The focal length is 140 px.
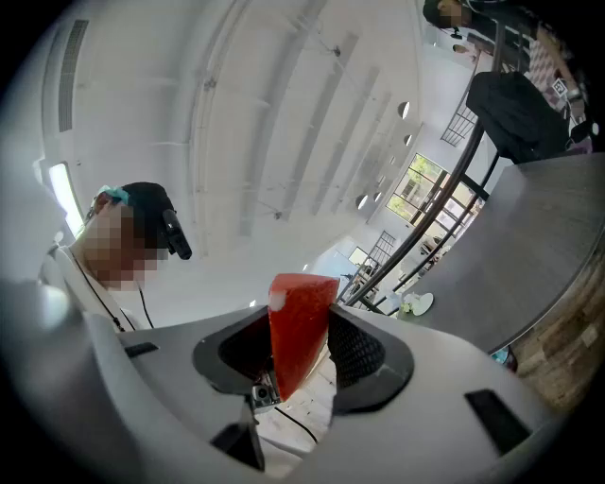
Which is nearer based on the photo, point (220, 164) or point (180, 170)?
point (180, 170)

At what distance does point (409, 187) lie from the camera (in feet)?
20.20

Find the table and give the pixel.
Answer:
[558,254]

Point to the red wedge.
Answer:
(298, 327)

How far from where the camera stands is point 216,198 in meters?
2.16

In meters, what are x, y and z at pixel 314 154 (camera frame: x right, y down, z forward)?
(0.297, -2.152, 3.309)

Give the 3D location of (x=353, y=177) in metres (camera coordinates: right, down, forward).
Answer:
(1.916, -2.370, 5.029)

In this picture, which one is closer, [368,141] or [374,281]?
[374,281]

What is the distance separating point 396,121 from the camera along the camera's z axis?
4.43 metres

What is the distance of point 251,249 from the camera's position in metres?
3.38

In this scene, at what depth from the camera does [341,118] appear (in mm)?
3060

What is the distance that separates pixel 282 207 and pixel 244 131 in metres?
2.09

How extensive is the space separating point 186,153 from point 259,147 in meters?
1.25

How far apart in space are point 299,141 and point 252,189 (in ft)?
4.94

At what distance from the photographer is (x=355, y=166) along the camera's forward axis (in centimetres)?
481.1

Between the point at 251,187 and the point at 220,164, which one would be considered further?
the point at 251,187

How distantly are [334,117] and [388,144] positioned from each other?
160.09 inches

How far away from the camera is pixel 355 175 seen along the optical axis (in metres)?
5.27

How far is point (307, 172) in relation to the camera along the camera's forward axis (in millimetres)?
3556
